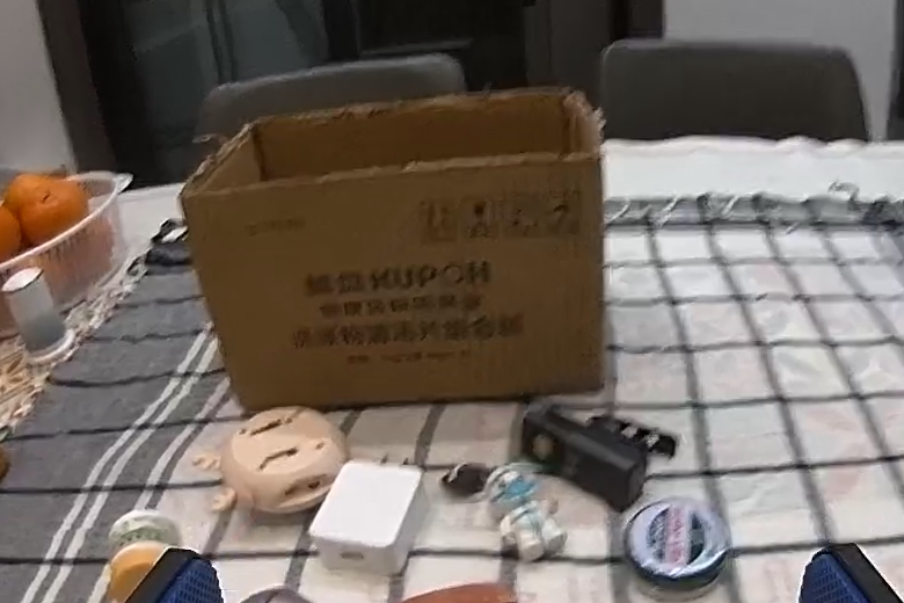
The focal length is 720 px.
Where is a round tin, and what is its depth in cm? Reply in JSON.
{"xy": [673, 536], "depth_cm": 31.2}
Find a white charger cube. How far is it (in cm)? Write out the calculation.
Location: (365, 525)
Endpoints: (317, 510), (419, 524)
Size in pixels = √((419 - 317)² + (524 - 510)²) = 103 px
True size ≈ 5.0 cm
Distance = focal length · true size / size in pixels = 720 · 5.0 / 103 = 35.0 cm
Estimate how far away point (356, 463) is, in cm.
36.3
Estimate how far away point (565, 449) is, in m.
0.364
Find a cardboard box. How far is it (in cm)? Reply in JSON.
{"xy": [378, 254], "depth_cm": 37.1}
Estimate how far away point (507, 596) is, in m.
0.304
